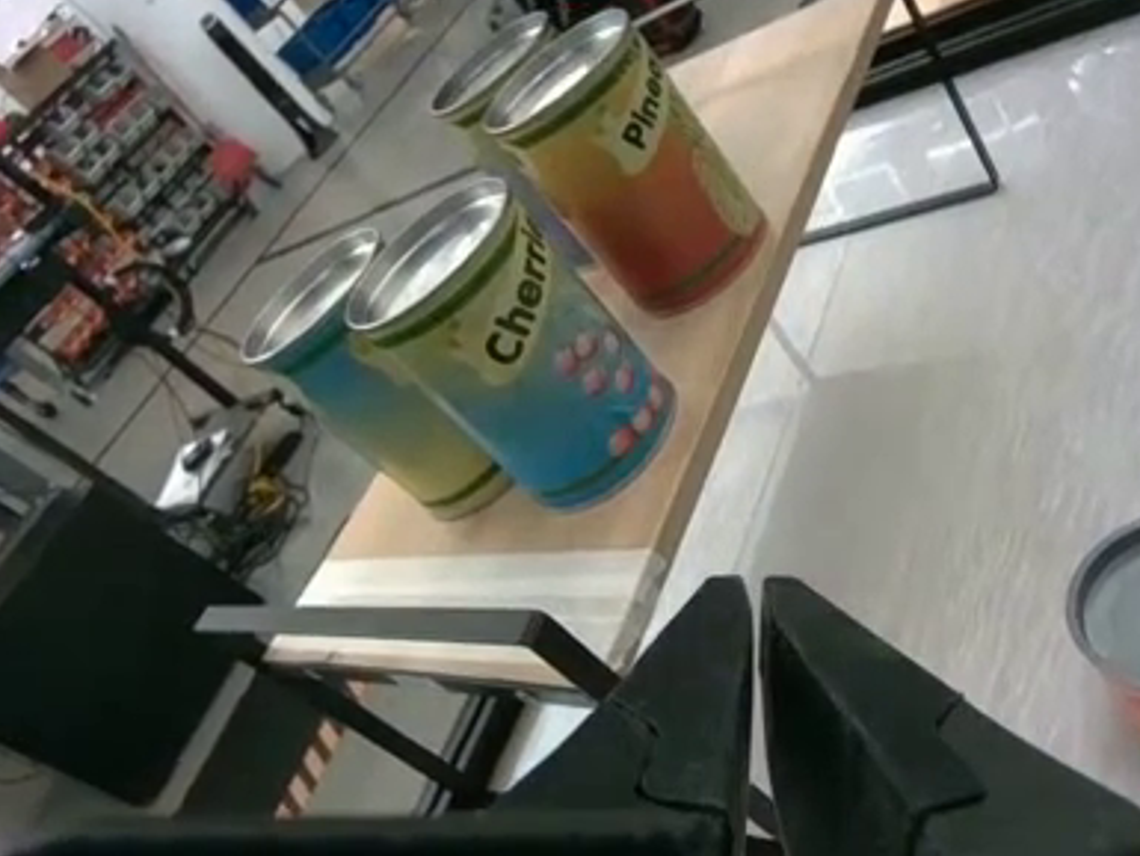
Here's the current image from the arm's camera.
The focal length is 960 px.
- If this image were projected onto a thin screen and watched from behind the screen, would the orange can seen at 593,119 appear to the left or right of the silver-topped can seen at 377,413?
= left
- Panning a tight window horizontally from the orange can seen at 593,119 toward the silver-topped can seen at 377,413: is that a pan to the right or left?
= left
